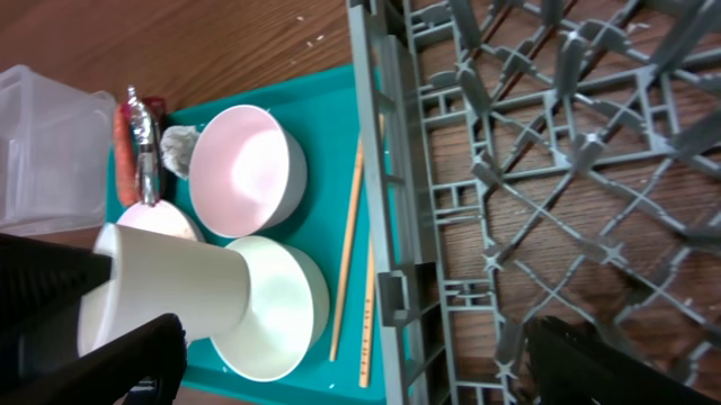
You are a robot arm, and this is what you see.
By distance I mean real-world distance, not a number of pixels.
pixel (642, 210) to pixel (215, 363) straight line: 40cm
pixel (349, 312) minus pixel (605, 307) depth: 9cm
range to pixel (215, 363): 39cm
viewer distance to pixel (165, 269): 25cm
measured depth of pixel (518, 26): 27cm
measured depth of pixel (642, 210): 23cm
pixel (515, 29) distance to camera: 27cm
